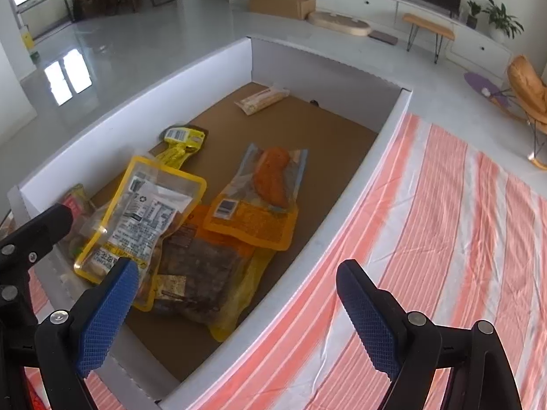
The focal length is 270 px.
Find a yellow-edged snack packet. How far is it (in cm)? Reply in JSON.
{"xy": [254, 209], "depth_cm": 27.9}
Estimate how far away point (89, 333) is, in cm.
6.4
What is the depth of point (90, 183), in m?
0.344
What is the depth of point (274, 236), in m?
0.256
